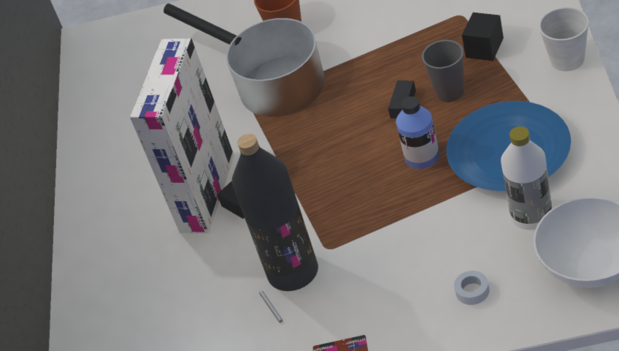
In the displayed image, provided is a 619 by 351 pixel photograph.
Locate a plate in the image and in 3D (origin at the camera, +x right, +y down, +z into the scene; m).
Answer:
(492, 138), at (0.318, -0.064, 2.413)

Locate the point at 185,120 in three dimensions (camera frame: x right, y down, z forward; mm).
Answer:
(-206, -91, 2300)

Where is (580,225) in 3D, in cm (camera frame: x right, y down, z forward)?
(43.4, 8.0, 222.0)

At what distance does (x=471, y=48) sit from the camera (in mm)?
2550

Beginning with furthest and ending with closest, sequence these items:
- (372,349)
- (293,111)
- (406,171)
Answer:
(293,111)
(406,171)
(372,349)

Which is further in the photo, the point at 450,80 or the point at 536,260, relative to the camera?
the point at 450,80

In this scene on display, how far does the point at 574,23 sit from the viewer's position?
8.171 feet

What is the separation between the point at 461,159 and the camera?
238.3cm

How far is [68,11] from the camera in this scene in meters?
4.36

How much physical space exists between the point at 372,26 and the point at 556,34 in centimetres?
37.3

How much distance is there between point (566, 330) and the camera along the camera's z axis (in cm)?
211.2

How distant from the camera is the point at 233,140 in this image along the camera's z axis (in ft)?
8.39

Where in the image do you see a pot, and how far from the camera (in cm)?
(268,60), 268.1 cm

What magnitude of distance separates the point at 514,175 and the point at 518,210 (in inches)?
3.32

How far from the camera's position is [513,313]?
215.5 centimetres

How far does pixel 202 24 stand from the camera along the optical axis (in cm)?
263.4

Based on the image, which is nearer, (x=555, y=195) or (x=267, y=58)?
(x=555, y=195)

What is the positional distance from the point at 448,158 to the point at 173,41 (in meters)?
0.51

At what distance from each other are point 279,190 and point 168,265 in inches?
13.59
